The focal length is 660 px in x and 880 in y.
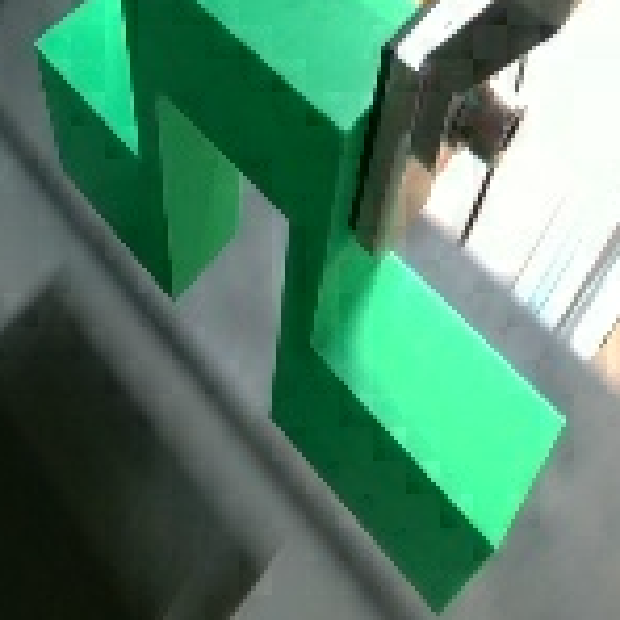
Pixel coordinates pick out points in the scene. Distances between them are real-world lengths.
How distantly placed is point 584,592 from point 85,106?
0.332 m

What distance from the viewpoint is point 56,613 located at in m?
0.153

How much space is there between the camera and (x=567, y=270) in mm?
530

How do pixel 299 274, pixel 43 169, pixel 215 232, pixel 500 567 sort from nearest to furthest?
pixel 299 274, pixel 215 232, pixel 500 567, pixel 43 169

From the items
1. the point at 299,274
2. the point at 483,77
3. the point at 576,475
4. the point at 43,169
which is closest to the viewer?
the point at 483,77

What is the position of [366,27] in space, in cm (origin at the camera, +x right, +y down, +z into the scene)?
(1.1, -4.0, 12.4)

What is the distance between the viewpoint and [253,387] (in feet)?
1.325

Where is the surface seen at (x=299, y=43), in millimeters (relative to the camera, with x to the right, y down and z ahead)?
(-2, -37, 120)

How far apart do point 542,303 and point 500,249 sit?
0.150 feet

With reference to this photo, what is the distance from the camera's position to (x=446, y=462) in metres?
0.150

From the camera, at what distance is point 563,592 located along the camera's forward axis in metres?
0.382

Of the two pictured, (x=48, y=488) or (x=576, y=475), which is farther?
(x=576, y=475)

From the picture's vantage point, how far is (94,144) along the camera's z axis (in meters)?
0.188

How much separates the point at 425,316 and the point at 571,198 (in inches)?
16.21

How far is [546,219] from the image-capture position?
21.20 inches

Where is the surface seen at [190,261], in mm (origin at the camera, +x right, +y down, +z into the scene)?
(-37, -11, 198)

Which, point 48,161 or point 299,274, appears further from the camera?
point 48,161

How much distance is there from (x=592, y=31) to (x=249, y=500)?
0.392 metres

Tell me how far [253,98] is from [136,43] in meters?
0.038

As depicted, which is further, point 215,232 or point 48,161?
point 48,161

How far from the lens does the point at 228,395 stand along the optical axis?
1.309ft

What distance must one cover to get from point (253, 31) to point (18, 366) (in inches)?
3.82

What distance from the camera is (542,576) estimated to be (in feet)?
1.261
